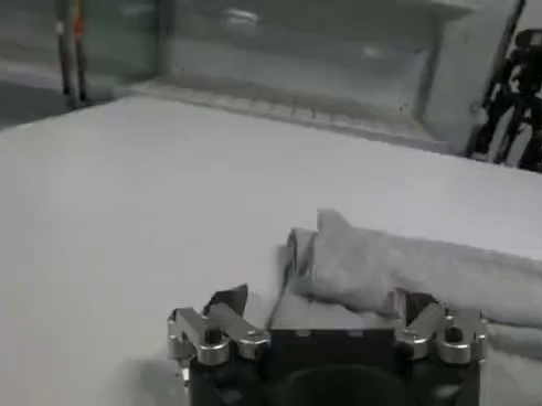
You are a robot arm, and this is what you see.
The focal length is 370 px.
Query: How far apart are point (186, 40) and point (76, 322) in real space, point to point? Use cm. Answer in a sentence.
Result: The real-world distance between point (186, 40) and point (76, 322) is approximately 127.8 centimetres.
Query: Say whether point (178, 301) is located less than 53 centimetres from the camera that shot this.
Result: Yes.
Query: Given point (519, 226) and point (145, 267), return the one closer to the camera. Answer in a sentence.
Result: Of point (519, 226) and point (145, 267), the shallower in depth is point (145, 267).
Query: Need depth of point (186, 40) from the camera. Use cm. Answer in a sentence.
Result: The distance between the camera and point (186, 40) comes out to 130.1 centimetres.
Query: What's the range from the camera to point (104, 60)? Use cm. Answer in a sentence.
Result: The depth of point (104, 60) is 101.6 centimetres.
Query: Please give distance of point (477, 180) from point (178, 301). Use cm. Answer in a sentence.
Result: The straight-line distance between point (477, 180) and point (178, 301) is 48.2 centimetres.
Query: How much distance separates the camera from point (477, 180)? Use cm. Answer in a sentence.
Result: Point (477, 180) has a depth from the camera of 52.6 centimetres.
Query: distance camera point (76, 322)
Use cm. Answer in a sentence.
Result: The camera is separated from point (76, 322) by 20.7 centimetres.
